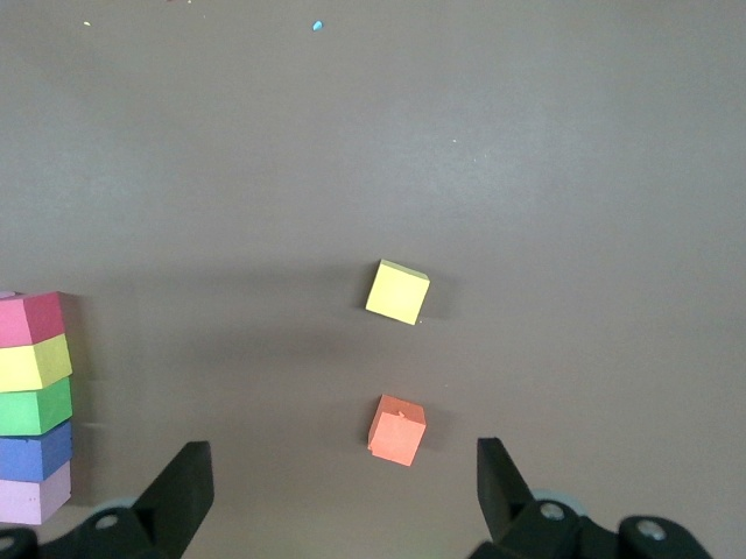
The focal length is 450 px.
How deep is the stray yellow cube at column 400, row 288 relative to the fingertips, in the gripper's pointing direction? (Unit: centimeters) approx. 38.2 centimeters
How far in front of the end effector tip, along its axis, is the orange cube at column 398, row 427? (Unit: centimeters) approx. 39.0 centimeters
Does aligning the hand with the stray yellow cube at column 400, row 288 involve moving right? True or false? true
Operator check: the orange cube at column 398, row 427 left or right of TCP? right
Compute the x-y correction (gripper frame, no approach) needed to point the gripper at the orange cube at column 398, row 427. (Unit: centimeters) right by 4.3 centimeters, down by 17.3 centimeters
